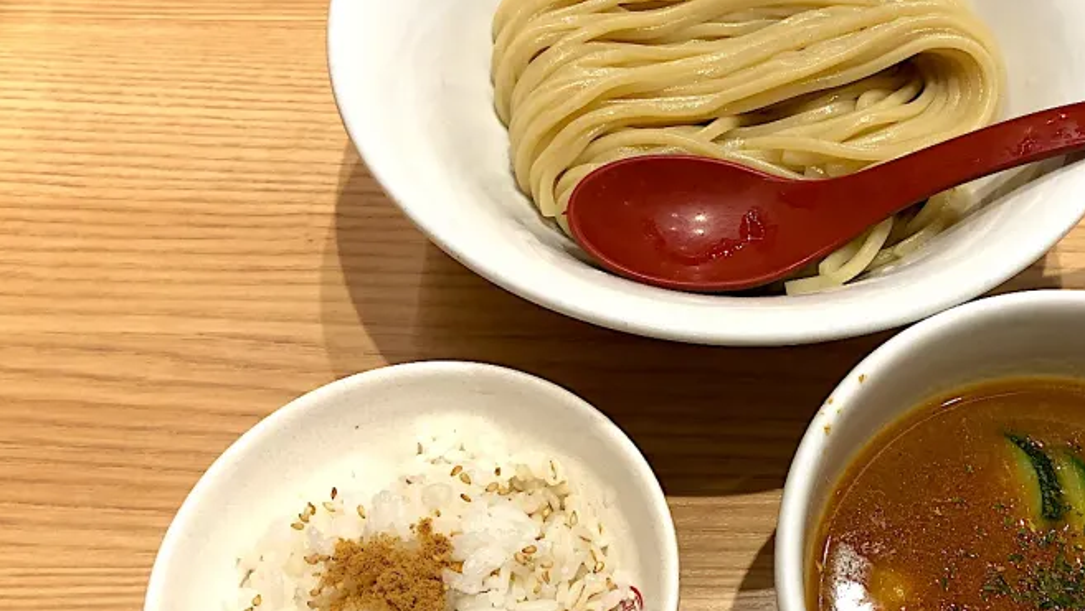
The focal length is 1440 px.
**Question:** Determine the distance from the red plastic spoon at pixel <829, 213> to the cold udon noodle at pixel <742, 61>. (in centimeters) Answer in a sentence.
**Answer:** The 3D distance between the red plastic spoon at pixel <829, 213> and the cold udon noodle at pixel <742, 61> comes to 6.3 centimeters.

**Question:** From this vantage point, how far off is the red plastic spoon at pixel <829, 213>, in centimeters? Answer in a sentence.
**Answer:** In this image, the depth of the red plastic spoon at pixel <829, 213> is roughly 36.5 centimeters.

